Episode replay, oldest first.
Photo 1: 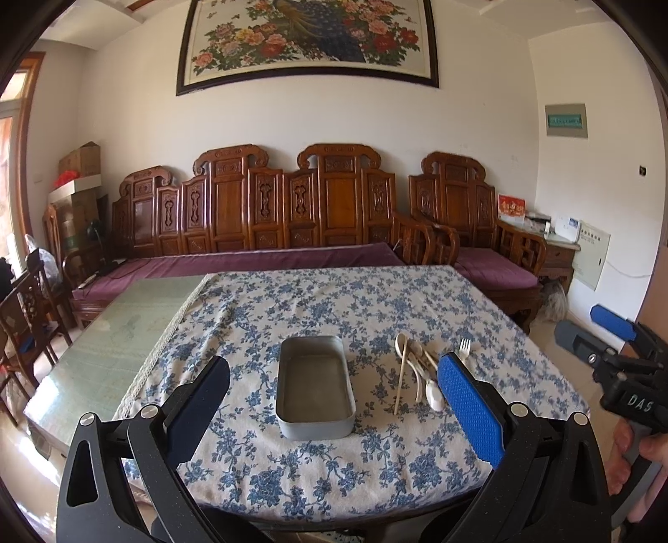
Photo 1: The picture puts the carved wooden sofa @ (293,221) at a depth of 153.0 cm.
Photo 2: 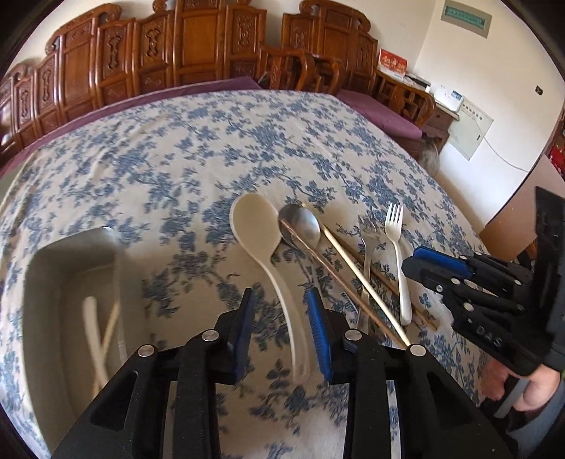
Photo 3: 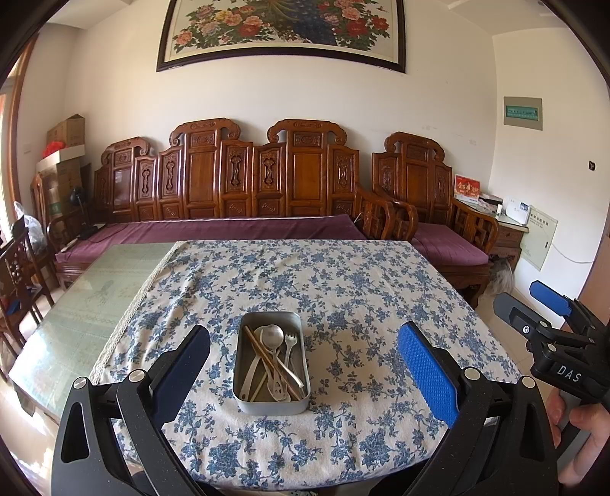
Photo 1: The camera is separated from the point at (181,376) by 45.0 cm.
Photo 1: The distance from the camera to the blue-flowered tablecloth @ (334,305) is 72.8 cm.
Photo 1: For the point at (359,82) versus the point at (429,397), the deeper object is the point at (359,82).
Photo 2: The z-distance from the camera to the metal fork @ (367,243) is 21.5 cm.
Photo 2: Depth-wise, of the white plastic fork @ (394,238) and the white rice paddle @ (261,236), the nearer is the white rice paddle.
